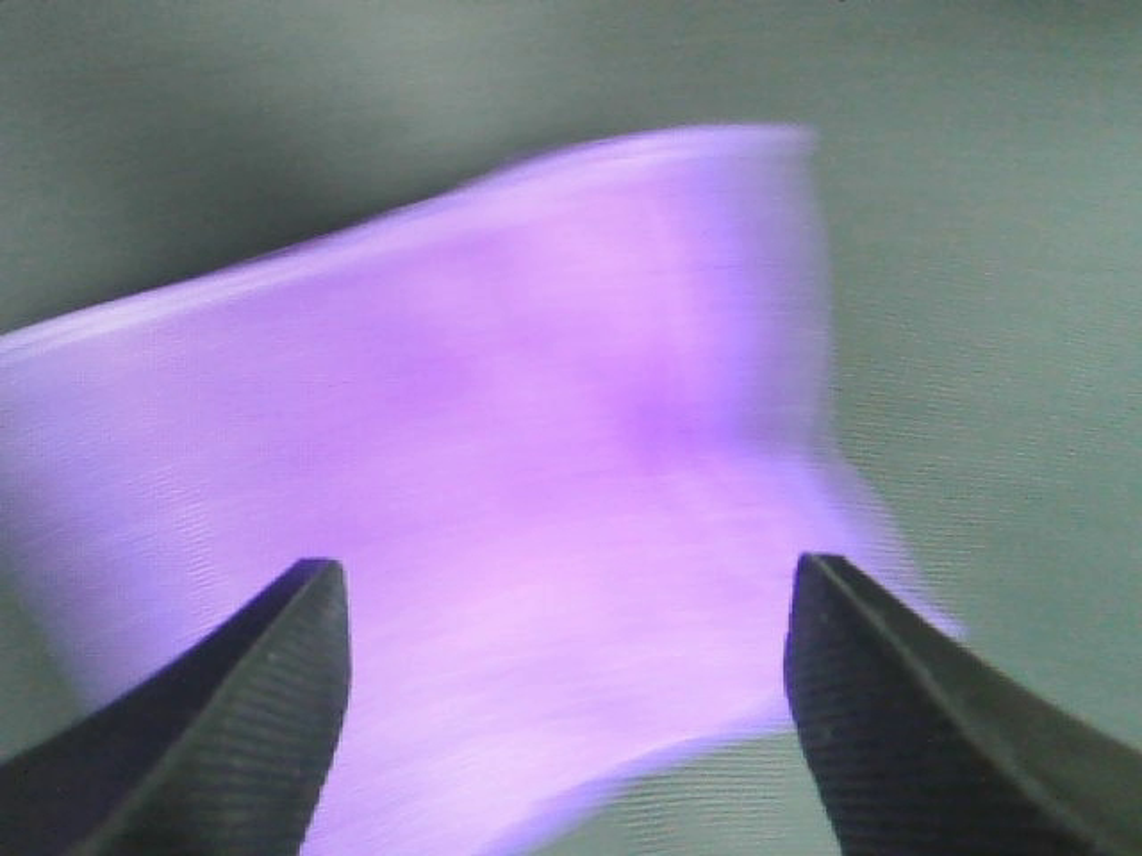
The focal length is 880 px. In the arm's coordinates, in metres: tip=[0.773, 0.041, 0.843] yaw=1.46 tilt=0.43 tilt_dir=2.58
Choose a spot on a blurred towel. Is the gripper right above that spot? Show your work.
Blurred towel: pixel (464, 444)
Going straight down, the gripper lands at: (478, 521)
Offset right in the image ≈ -0.004 m
Offset up in the image ≈ 0.019 m
Image right, in the arm's axes = (cos(yaw), sin(yaw)) = (cos(1.46), sin(1.46)) = (0.111, 0.994)
Image up, in the arm's axes = (-sin(yaw), cos(yaw)) = (-0.994, 0.111)
Move = offset right × image right + offset up × image up = -0.004 × (0.111, 0.994) + 0.019 × (-0.994, 0.111) = (-0.019, -0.002) m
Target = tip + move = (0.773, 0.041) + (-0.019, -0.002) = (0.754, 0.039) m
Distance to move = √((-0.019)² + (-0.002)²) = 0.019 m
Lined up (within 0.02 m)? 0.019 < 0.02, so yes
